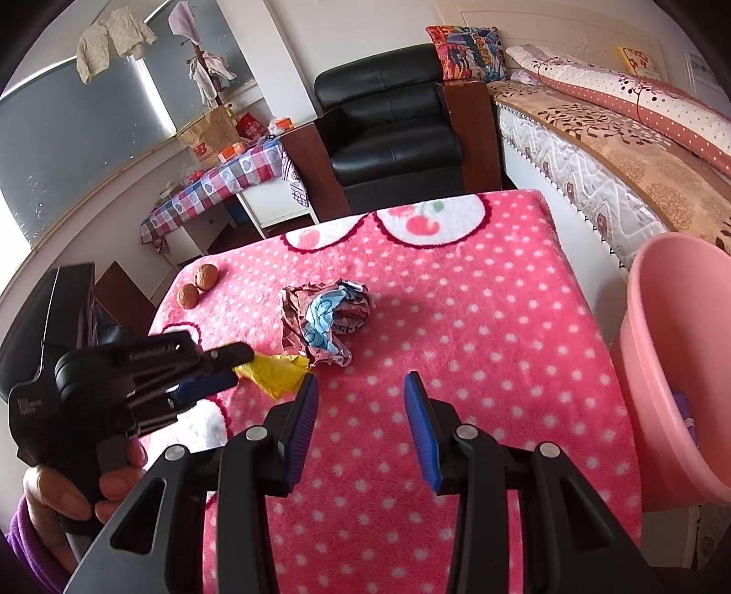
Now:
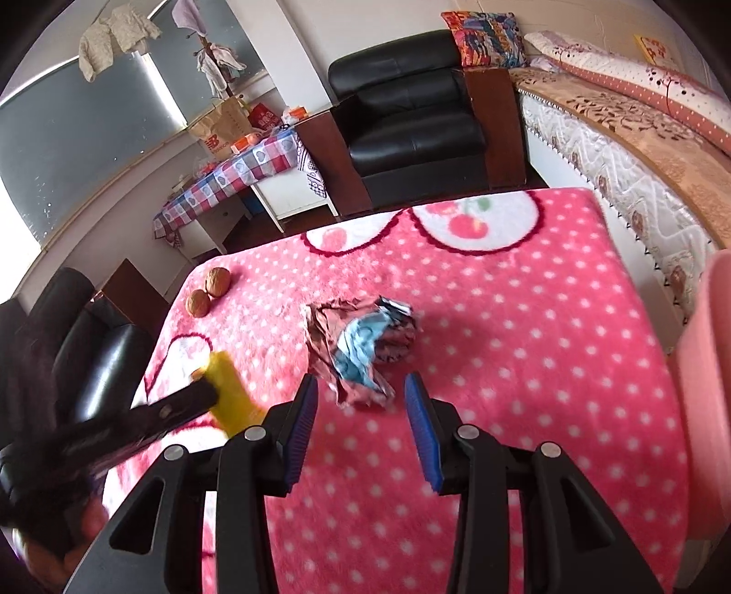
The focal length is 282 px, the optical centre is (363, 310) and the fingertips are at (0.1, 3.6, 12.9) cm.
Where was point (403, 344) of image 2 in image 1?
[359, 317]
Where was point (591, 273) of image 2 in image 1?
[528, 258]
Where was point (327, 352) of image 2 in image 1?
[298, 325]
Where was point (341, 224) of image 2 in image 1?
[315, 226]
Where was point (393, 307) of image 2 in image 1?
[350, 286]
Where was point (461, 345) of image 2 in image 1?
[409, 318]
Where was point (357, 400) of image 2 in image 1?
[320, 360]
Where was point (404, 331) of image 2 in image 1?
[359, 305]
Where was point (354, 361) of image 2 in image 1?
[318, 329]
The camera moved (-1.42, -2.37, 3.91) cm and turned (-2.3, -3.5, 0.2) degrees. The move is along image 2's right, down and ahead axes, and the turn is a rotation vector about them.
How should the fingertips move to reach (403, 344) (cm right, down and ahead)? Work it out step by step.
Same point in image 1: (359, 317)
Lens distortion: small
Without the rotation = (359, 317) rotated by (2.3, 3.5, -0.2) degrees = (376, 306)
Disparity in y = 306 - 344 = -38 px
Pixels from centre = 306 - 310 = -4 px
Depth = (focal length * move down - pixels from centre * move ahead) / disparity = (282 * (-2.37) - (-4) * 3.91) / (-38) = (-668.34 - (-15.64)) / (-38) = -652.7 / (-38) = 17.2 cm
Right of the camera = (x - centre x) * depth / focal length = (403 - 363) * 17.2 / 282 = 2.4 cm
Down from the camera = (y - centre y) * depth / focal length = (344 - 310) * 17.2 / 282 = 2.1 cm
From the fingertips = (right, down, depth) - fingertips = (2.4, 2.1, 17.2) - (0.1, 3.6, 12.9) = (2.3, -1.5, 4.3) cm
Between the fingers? no
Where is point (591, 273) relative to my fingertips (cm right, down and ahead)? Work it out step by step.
Same point in image 1: (528, 258)
Lens distortion: too large to triangulate
Depth by eye ≈ 14.9 cm
Right of the camera ≈ 16.1 cm
Down from the camera ≈ -2.6 cm
From the fingertips = (right, down, depth) - fingertips = (16.1, -2.6, 14.9) - (0.1, 3.6, 12.9) = (16.0, -6.2, 2.0) cm
Between the fingers? no
